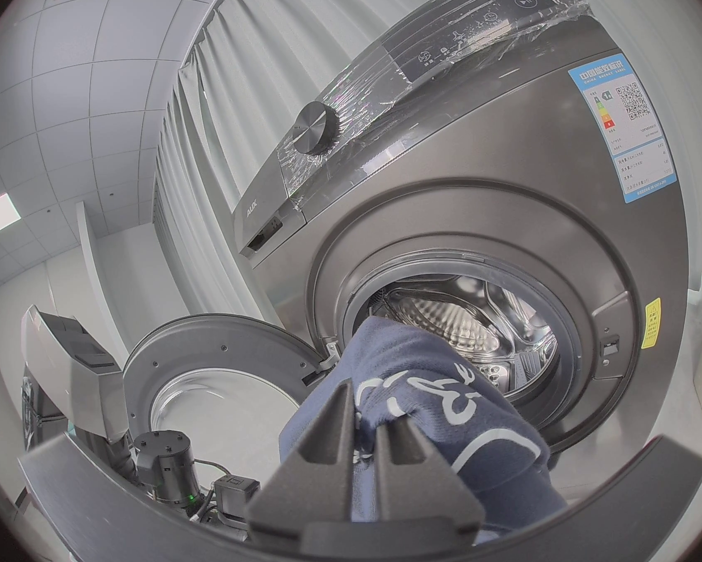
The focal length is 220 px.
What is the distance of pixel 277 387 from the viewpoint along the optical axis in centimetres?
33.3

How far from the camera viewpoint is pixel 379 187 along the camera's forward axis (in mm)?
203

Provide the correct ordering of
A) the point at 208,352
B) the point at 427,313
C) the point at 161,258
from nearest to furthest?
the point at 208,352 < the point at 427,313 < the point at 161,258

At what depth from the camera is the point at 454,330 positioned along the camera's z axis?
0.551 metres

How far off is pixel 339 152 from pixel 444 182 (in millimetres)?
111

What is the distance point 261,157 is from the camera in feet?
3.346

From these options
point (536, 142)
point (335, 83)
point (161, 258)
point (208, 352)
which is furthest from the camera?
point (161, 258)

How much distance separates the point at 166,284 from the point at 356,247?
4.106m

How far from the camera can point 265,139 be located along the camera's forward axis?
0.956 m

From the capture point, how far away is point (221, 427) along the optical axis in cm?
30.2

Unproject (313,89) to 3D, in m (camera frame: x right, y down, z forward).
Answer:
(-0.170, -0.825, 0.725)

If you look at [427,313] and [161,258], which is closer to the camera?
[427,313]

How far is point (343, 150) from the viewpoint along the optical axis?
19.9 centimetres

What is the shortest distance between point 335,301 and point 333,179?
178mm

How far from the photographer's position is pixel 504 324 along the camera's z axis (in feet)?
1.514

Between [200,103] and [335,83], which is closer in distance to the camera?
[335,83]

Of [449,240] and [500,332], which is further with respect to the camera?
[500,332]

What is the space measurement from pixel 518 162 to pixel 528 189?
0.023m

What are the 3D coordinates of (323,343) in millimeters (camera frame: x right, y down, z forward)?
(-50, 116, 394)

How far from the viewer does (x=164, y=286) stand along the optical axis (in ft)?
9.655

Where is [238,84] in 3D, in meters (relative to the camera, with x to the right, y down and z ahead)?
(-0.683, -1.148, 0.891)

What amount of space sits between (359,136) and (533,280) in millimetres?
213

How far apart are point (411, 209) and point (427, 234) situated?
30 millimetres
